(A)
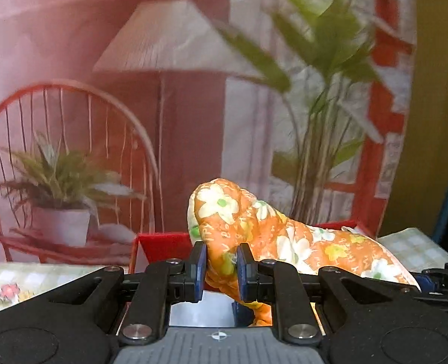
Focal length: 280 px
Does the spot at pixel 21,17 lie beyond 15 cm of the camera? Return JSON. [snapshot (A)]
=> {"estimate": true}
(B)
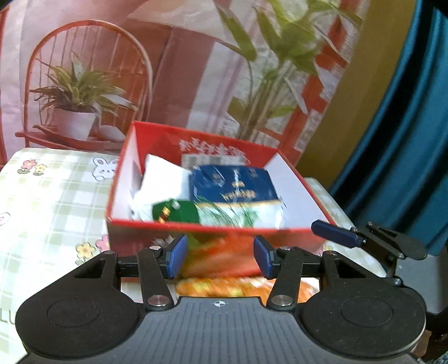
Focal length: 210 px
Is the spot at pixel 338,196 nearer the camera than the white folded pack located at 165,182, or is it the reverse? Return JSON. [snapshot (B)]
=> {"estimate": "white folded pack located at 165,182"}
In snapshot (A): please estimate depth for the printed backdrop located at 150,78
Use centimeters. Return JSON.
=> {"estimate_cm": 42.2}
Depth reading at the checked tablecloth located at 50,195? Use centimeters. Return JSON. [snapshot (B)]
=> {"estimate_cm": 28.7}
